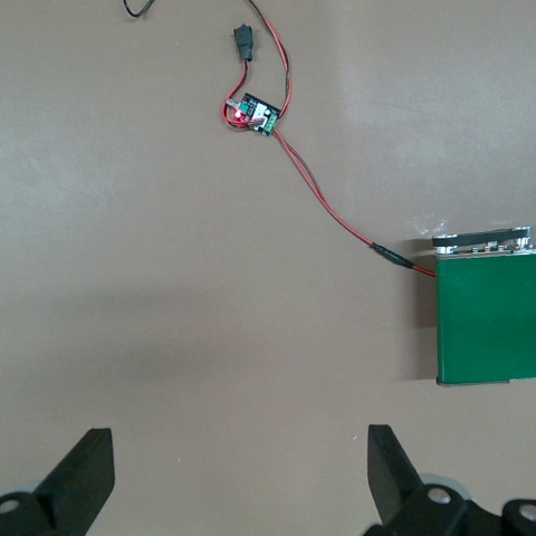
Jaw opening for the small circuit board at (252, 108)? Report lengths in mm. about 32 mm
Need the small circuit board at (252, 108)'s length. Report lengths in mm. about 50 mm
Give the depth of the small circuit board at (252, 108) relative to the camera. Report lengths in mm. about 525 mm
